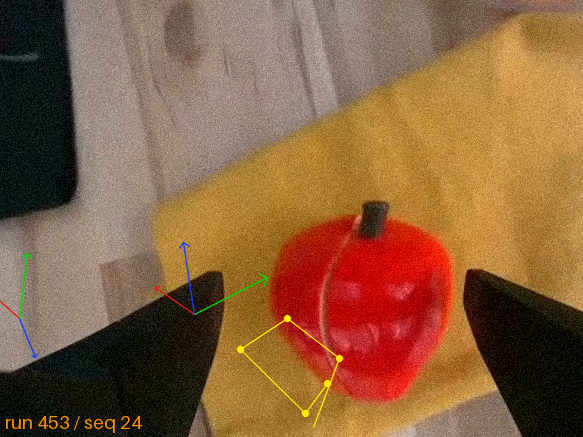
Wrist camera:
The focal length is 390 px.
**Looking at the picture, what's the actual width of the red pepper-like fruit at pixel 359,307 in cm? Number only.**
5.8

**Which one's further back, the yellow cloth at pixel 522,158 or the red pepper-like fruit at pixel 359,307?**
yellow cloth

